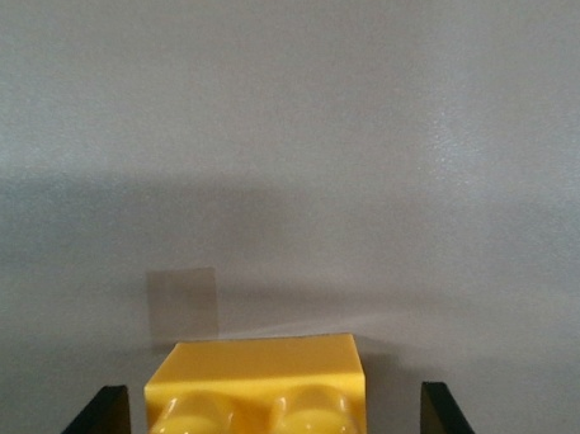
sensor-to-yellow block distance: 13.9cm.
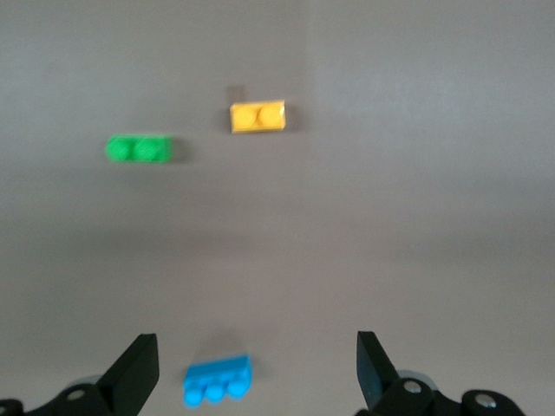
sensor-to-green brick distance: 39.1cm.
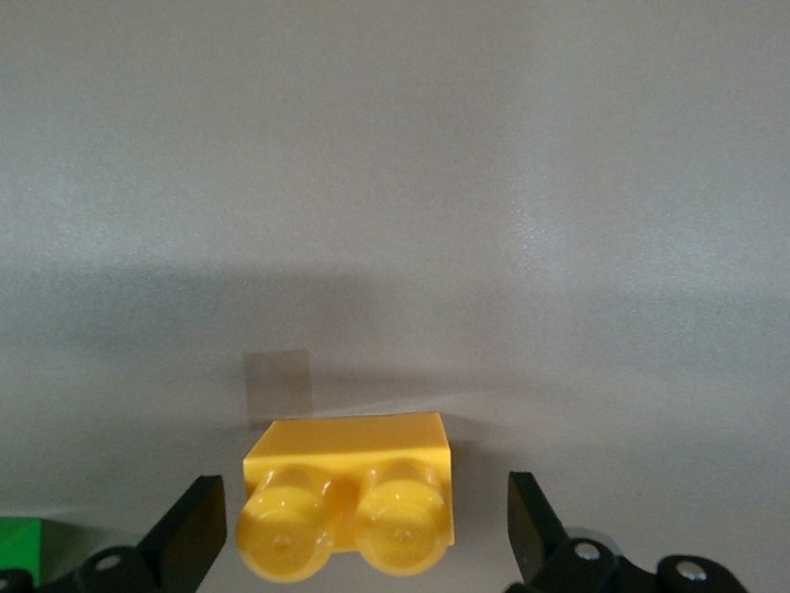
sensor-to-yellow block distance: 14.2cm.
